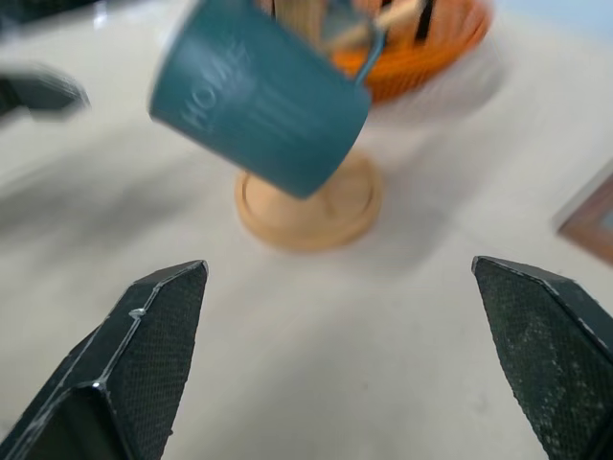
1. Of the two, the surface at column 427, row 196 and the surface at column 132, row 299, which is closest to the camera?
surface at column 132, row 299
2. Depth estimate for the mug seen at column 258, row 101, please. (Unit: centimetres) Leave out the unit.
17.4
